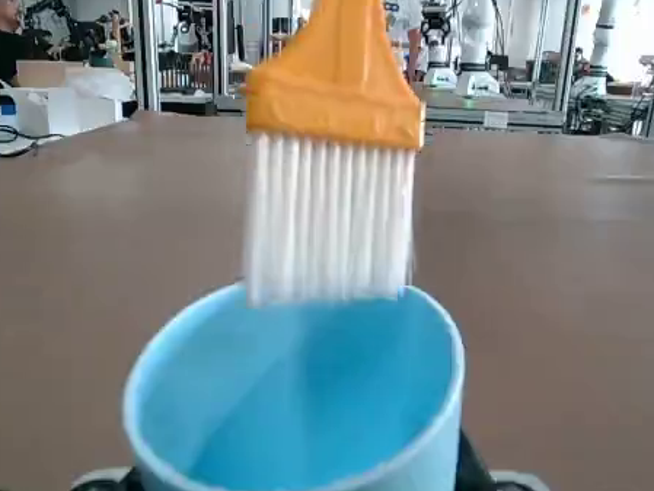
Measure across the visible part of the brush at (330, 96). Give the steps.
Real size ≈ 3.6 cm
Edges: (248, 96), (417, 97)
Size in pixels = √((417 - 248)² + (97 - 96)²) = 169 px
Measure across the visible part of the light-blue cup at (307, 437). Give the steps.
Real size ≈ 5.7 cm
Edges: (130, 437), (458, 437)
Size in pixels = 458 - 130 = 328 px
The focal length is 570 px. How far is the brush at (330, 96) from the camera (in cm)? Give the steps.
Depth = focal length × real size / size in pixels = 570 × 3.6 / 169 = 12.1 cm
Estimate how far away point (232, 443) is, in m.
0.14
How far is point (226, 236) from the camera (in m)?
0.46
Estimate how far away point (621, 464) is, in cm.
21.7
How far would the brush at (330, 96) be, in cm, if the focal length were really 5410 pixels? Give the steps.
Depth = focal length × real size / size in pixels = 5410 × 3.6 / 169 = 115.2 cm
